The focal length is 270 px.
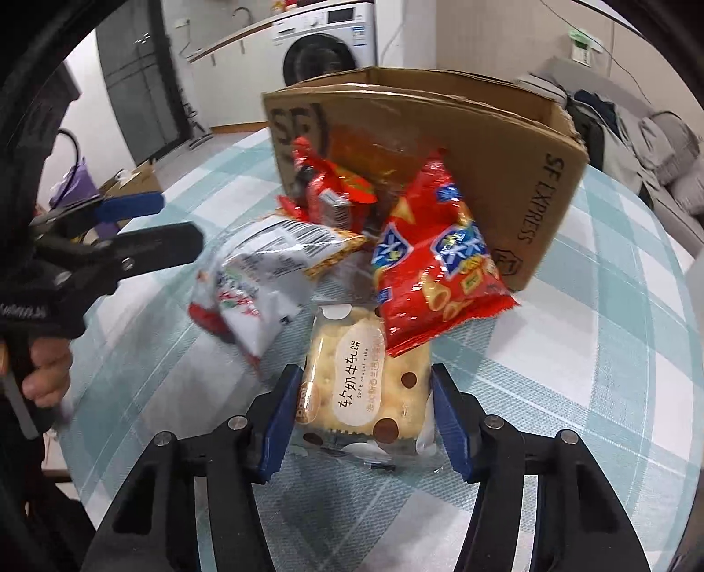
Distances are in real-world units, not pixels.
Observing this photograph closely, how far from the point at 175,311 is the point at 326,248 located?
13.4 cm

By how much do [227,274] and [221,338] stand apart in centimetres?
5.6

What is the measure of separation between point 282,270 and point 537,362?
5.58 inches

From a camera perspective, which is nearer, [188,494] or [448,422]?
[188,494]

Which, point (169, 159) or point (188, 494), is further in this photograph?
point (169, 159)

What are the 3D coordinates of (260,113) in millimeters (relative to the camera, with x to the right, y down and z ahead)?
(-785, -1439, 1549)

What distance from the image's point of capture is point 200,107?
1.675m

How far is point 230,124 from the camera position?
69.29 inches

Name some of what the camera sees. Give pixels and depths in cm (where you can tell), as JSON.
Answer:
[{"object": "checked worktop", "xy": [593, 374]}, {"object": "red cone-snack bag", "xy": [434, 260], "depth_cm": 9.9}, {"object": "soft nougat cake packet", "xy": [362, 387], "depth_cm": 10.3}]

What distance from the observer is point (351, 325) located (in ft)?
0.399

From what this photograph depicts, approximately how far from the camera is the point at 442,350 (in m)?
0.136

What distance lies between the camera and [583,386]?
11.4cm

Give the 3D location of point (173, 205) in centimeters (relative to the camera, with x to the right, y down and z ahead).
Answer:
(-23.9, -12.3, 25.8)

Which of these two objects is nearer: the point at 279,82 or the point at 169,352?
the point at 169,352

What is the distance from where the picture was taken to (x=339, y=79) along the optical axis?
0.602ft

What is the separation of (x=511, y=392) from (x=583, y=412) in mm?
52

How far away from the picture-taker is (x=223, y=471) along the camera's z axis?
5.2cm

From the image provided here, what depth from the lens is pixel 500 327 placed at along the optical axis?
0.464ft
